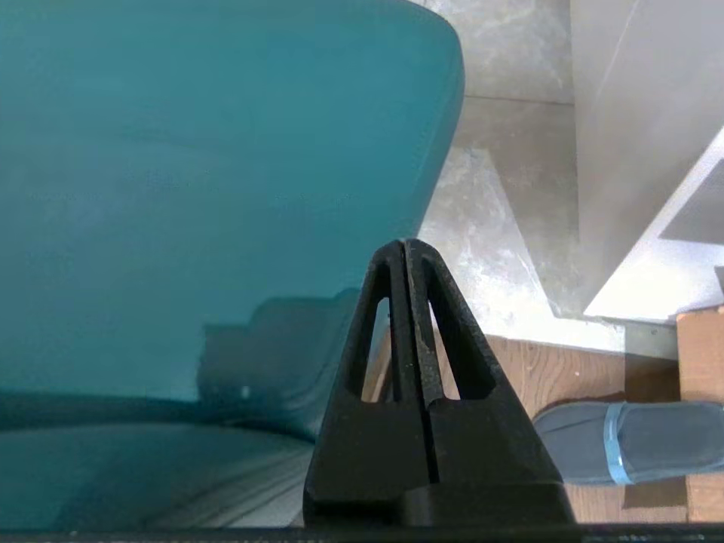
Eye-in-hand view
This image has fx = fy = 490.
Find the distance between the surface at (480,71) and the camera.
A: 1.16 metres
B: 2.37 metres
A
What depth would a depth sensor at the camera report for the surface at (609,283)?
A: 0.70 metres
B: 1.44 metres
A
Is it the surface at (654,373) or the surface at (564,83) that's closer to the camera?
A: the surface at (654,373)
B: the surface at (564,83)
A
Range to the surface at (486,124)?
A: 1.08 metres
B: 1.97 metres
A
How far into the scene is the surface at (580,137), counting from the camera?
A: 0.99 metres
B: 0.50 metres
A
From where this photo was taken, how far away is the surface at (716,108)?
A: 0.45 metres
B: 0.26 metres
A
